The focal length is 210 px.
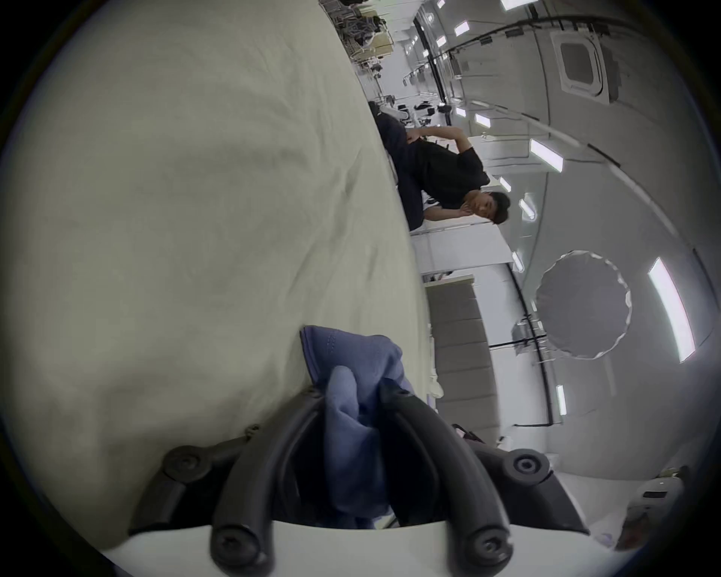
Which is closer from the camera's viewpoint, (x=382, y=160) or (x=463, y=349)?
(x=382, y=160)

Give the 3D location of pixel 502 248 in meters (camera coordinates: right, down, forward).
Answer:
(2.131, -0.612, 2.715)

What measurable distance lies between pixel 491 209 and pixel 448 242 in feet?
7.400

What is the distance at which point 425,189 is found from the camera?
4.427 ft

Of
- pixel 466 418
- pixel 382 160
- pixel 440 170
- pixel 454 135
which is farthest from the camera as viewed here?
pixel 440 170

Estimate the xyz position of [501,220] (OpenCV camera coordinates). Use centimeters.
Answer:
(87.8, -43.1, 110.4)

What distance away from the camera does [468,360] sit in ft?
3.355

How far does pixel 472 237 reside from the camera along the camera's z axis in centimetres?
310.7

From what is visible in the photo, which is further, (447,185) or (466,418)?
(447,185)

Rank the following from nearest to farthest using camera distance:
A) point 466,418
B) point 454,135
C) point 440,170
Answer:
point 466,418, point 454,135, point 440,170

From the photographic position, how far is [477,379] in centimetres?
94.0

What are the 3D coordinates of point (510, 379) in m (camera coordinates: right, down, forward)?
(4.029, 2.412, 4.493)

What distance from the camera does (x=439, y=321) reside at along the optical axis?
124.4 centimetres

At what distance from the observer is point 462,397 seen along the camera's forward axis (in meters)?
0.912

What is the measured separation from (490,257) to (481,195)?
77.03 inches

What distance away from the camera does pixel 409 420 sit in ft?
0.227

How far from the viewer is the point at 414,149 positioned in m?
1.144

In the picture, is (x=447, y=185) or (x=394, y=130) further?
(x=447, y=185)

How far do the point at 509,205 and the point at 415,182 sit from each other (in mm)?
645

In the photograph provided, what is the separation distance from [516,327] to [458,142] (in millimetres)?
5786

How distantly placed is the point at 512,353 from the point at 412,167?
592.1cm

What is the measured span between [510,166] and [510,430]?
23.485 feet

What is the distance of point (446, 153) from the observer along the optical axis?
3.805 feet
